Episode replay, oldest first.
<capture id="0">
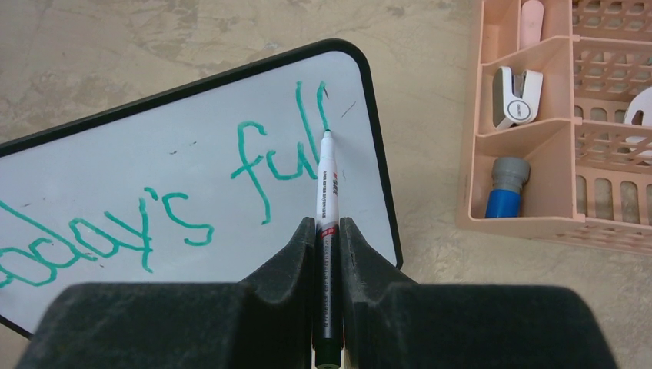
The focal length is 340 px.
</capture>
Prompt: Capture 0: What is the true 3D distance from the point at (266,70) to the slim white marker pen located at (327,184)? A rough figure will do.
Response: 67 millimeters.

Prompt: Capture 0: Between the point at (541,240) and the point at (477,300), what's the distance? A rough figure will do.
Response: 340 millimeters.

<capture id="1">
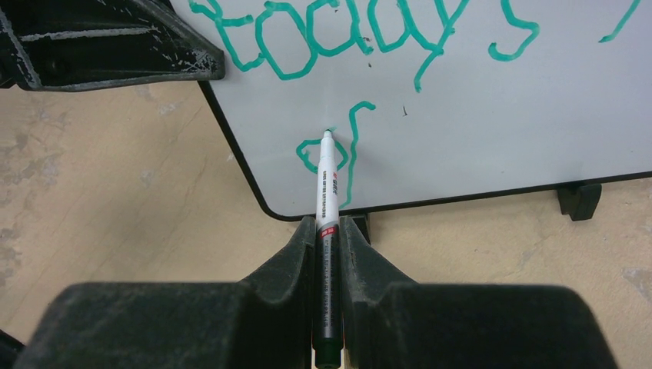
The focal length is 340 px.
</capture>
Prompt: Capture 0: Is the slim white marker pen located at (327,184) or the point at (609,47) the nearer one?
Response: The slim white marker pen located at (327,184).

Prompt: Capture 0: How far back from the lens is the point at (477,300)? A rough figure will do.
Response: 34 millimeters.

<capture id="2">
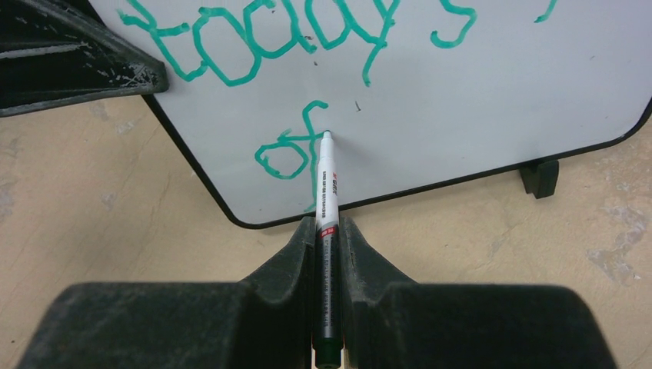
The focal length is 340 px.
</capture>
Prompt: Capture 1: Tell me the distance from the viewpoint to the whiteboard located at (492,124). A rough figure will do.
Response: 204 millimeters.

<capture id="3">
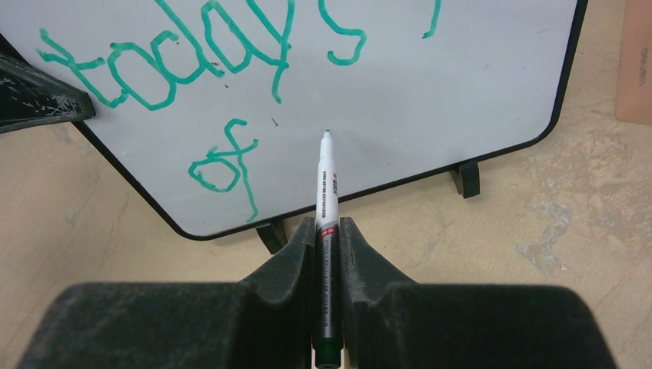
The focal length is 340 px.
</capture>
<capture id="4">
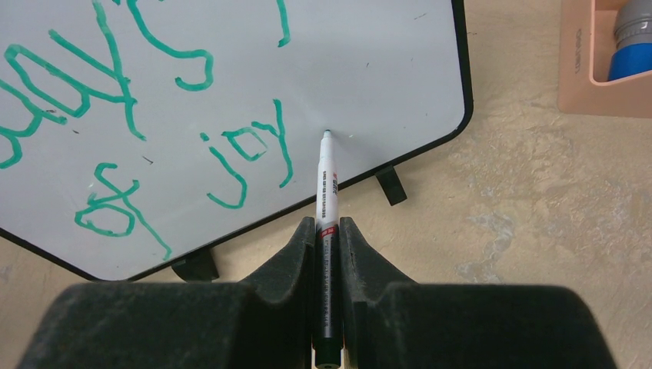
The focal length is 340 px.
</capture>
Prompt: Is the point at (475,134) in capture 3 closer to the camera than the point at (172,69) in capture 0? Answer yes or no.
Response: Yes.

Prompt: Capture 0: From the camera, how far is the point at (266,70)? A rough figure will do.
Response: 170 millimeters.

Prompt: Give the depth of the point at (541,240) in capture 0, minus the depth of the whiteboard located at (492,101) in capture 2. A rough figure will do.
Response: 118 millimeters.

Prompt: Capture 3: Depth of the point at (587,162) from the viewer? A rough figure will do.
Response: 266 millimeters.

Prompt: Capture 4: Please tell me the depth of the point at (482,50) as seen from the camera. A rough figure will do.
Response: 259 millimeters.

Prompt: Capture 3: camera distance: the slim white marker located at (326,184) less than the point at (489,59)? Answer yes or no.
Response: Yes.

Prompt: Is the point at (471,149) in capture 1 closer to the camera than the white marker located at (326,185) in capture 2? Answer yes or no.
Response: No.

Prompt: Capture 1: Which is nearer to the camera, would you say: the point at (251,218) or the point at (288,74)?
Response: The point at (288,74).

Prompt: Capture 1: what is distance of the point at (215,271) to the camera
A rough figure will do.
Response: 288 millimeters.

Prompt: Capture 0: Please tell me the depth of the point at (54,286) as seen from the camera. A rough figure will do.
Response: 230 millimeters.

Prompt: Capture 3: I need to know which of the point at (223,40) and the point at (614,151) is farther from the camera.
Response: The point at (614,151).

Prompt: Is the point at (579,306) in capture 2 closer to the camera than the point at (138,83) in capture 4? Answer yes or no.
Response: Yes.

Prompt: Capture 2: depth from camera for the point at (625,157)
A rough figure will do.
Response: 256 millimeters.

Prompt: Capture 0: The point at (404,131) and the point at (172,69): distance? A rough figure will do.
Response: 295 millimeters.

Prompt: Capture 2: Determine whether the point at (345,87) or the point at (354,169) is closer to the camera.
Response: The point at (345,87).

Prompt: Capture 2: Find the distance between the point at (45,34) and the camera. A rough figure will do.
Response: 138 millimeters.

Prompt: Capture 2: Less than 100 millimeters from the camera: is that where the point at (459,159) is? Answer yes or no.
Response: No.

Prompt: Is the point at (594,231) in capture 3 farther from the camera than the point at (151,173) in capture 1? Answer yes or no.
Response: No.

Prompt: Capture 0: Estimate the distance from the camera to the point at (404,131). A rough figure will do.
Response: 365 millimeters.

